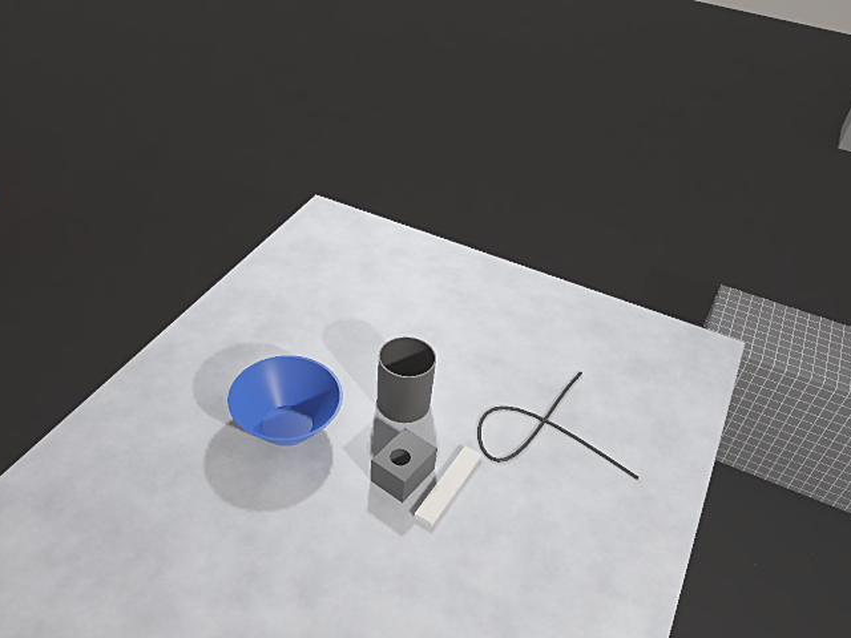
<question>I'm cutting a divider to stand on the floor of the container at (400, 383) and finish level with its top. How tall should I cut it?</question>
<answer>About 78 millimeters</answer>
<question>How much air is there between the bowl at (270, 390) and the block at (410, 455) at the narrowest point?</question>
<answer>About 66 millimeters</answer>
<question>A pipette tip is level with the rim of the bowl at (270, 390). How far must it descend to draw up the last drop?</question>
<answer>About 53 millimeters</answer>
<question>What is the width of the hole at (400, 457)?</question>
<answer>About 25 millimeters</answer>
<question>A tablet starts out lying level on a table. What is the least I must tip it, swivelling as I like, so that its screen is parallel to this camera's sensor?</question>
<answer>About 48°</answer>
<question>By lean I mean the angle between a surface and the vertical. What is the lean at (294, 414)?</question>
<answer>About 89°</answer>
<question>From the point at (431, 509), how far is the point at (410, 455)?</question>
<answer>About 67 millimeters</answer>
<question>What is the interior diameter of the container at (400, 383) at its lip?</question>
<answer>About 69 millimeters</answer>
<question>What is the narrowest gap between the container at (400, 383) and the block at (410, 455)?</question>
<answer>About 40 millimeters</answer>
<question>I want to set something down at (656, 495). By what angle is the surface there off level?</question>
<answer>About 0°</answer>
